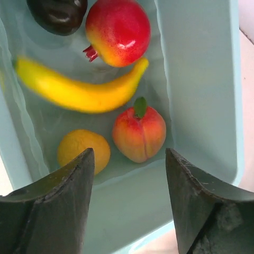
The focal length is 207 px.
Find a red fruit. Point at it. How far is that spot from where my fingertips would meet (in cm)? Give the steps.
Where the fingertips would meet: pixel (129, 153), depth ≈ 14.9 cm
Red fruit: pixel (118, 31), depth ≈ 21.5 cm
Forward = object depth − fingertip depth = 21.5 − 14.9 = 6.6 cm
Right of the fingertips ≈ -1.3 cm
Down from the fingertips ≈ -11.8 cm
Total distance = √(forward² + right² + down²) = √(6.6² + (-1.3)² + (-11.8)²) = 13.6 cm
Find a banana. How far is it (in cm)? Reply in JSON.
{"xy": [79, 92], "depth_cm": 21.8}
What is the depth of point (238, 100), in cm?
20.6
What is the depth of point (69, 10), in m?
0.207
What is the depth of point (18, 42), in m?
0.231
